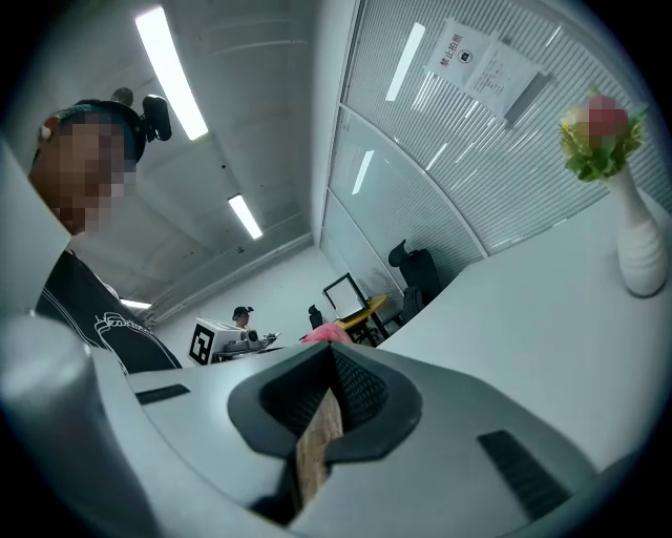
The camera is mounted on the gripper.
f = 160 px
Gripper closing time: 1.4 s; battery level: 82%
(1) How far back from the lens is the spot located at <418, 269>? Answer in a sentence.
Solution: It's 3.9 feet away.
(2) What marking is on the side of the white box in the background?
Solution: It has a black-and-white square marker on it.
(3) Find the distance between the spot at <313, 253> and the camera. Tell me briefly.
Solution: 15.5 feet, roughly.
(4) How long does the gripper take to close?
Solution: The gripper takes 1.4 s to close.
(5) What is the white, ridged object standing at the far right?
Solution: A vase
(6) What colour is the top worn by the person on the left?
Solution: Black
